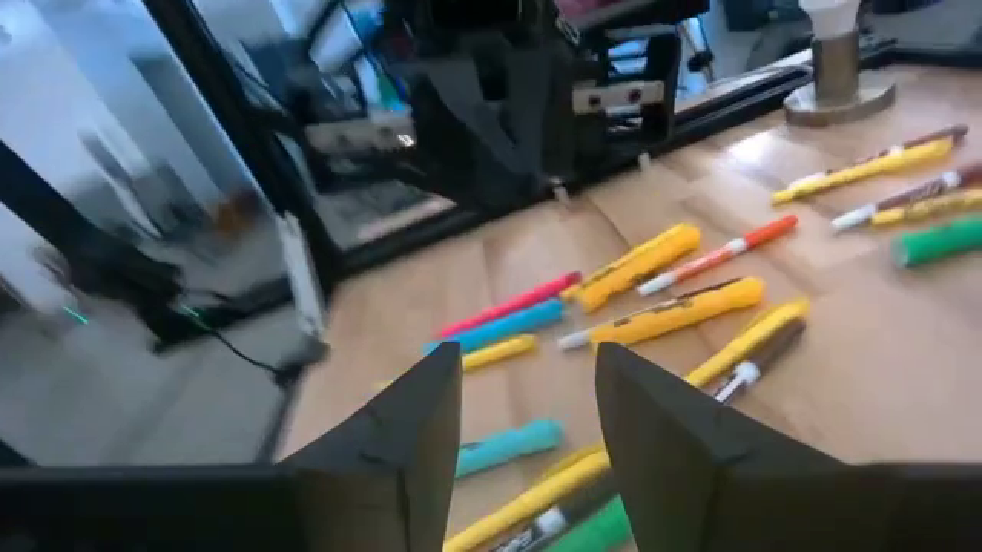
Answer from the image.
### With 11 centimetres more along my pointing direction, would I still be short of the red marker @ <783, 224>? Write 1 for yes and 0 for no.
1

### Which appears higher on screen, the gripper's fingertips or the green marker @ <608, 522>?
The gripper's fingertips are higher in the image.

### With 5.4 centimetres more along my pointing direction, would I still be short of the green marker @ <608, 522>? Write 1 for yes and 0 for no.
1

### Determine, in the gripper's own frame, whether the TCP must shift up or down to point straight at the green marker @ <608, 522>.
Move the gripper down.

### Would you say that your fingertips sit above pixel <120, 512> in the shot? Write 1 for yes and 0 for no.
1.

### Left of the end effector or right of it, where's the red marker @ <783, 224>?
I'm going with right.

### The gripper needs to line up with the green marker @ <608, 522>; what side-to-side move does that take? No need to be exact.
Roughly 5 centimetres to the right.

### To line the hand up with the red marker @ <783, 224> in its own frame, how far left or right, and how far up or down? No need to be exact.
Go 22 centimetres to the right and 4 centimetres down.

